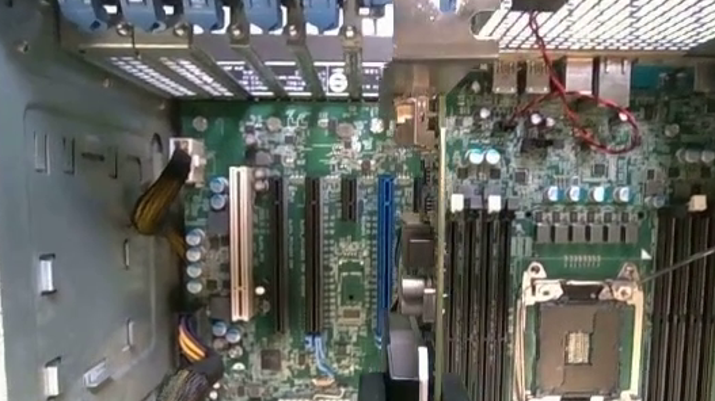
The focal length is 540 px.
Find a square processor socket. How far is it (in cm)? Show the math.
Position in the image: (577, 333)
Edge pixels: (581, 304), (581, 394)
Apparent span = 394 - 304 = 90 px
Real span ≈ 5.5 cm
Depth = focal length × real span / apparent span = 540 × 5.5 / 90 = 33.0 cm
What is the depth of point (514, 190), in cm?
30.7
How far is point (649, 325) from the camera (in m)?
0.32
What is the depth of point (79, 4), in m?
0.17
